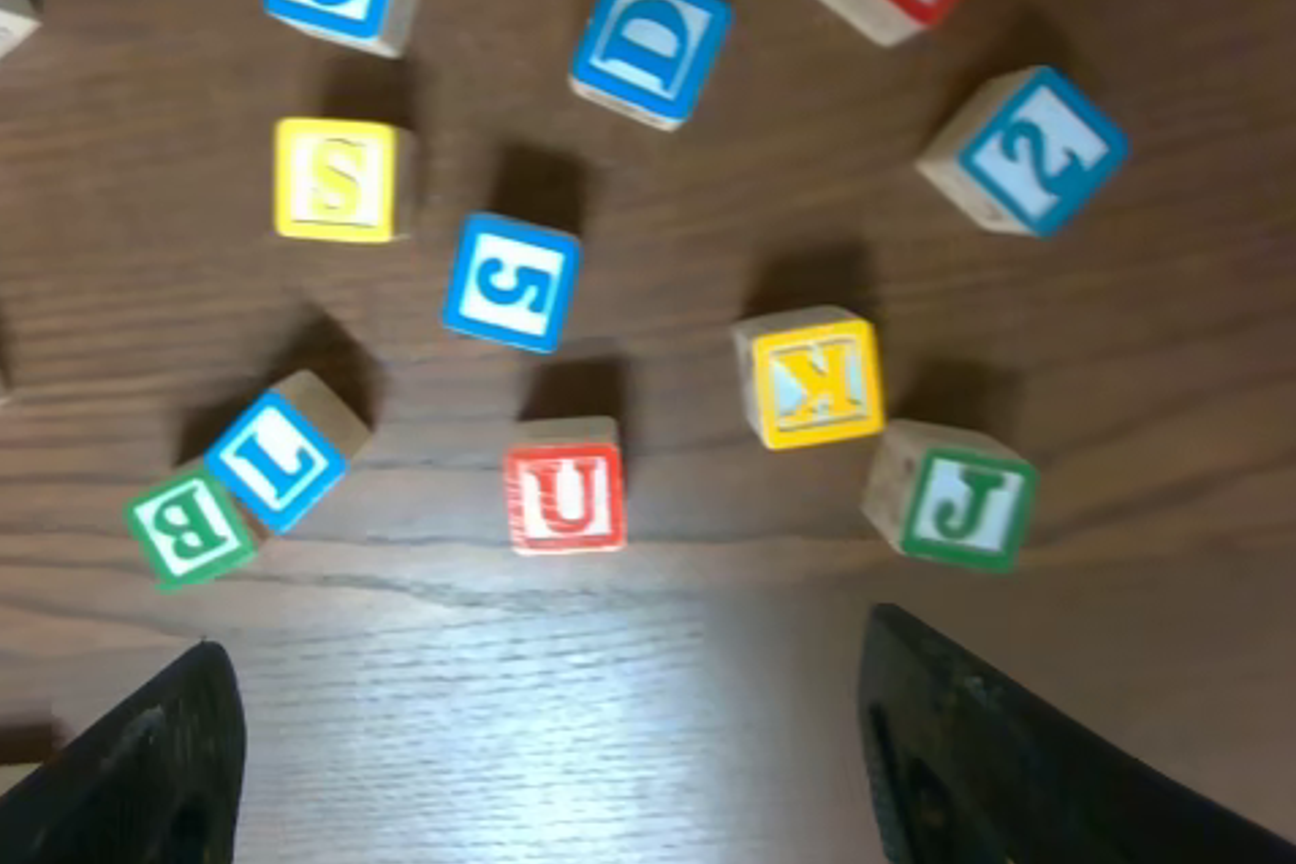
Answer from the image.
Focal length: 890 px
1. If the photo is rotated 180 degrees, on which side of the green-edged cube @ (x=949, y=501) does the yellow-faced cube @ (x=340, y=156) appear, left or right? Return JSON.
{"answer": "right"}
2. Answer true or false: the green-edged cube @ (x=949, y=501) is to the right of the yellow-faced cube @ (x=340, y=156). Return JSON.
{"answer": "true"}
